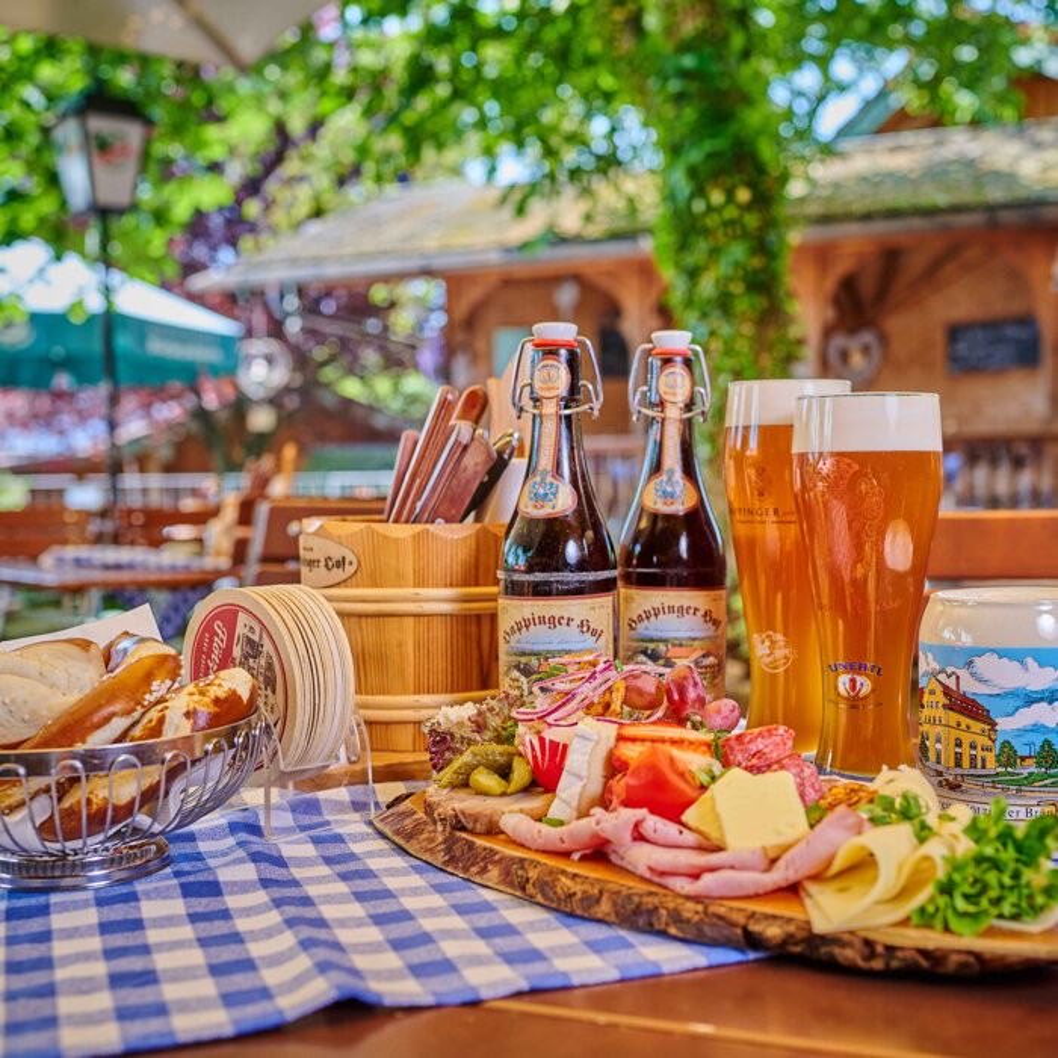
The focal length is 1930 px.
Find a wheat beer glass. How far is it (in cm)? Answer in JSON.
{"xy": [866, 559], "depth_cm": 113.2}
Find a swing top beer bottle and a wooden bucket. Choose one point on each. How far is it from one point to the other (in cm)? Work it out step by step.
Swing top beer bottle: at (553, 523), depth ≈ 122.2 cm
Wooden bucket: at (410, 615), depth ≈ 130.4 cm
Difference across the image ≈ 11.4 cm
Depth difference = 130.4 − 122.2 = 8.2 cm
Straight-line distance = √(difference across the image² + depth difference²) = √(11.4² + 8.2²) = 14.0 cm
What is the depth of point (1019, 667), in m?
1.004
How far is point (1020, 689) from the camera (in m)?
1.004
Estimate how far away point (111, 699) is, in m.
1.018
